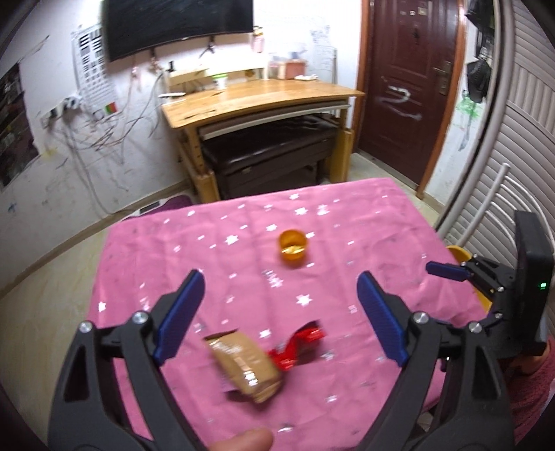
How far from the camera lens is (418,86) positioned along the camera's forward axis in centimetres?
111.8

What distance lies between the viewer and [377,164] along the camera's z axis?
1850 mm

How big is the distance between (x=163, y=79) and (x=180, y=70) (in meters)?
0.141

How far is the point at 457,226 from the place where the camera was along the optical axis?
79.8 centimetres

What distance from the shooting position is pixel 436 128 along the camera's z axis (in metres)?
1.164

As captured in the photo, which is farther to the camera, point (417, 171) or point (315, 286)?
point (417, 171)

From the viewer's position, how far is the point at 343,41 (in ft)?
4.463

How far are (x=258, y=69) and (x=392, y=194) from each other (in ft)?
4.866

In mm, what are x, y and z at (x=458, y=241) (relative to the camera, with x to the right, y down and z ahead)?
(669, 67, 587)

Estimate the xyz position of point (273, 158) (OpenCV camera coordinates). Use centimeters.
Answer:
(-2.0, -36.6, 113.8)

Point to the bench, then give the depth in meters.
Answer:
(271, 144), 1.111 meters

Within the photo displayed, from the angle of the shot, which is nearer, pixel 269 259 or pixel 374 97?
pixel 269 259

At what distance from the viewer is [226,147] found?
1.096 meters

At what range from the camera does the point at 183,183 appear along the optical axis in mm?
1569

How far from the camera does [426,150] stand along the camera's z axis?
4.374ft

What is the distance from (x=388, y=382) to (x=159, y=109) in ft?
5.220

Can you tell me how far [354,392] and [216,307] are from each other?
0.186 meters

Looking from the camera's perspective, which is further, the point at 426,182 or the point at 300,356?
the point at 426,182
